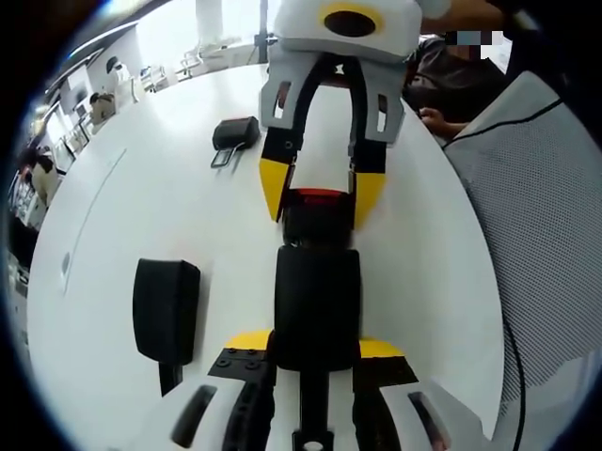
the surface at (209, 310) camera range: 123 mm.
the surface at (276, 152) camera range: 121 mm.
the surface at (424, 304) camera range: 131 mm.
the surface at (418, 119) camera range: 265 mm.
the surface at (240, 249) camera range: 145 mm.
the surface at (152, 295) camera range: 96 mm.
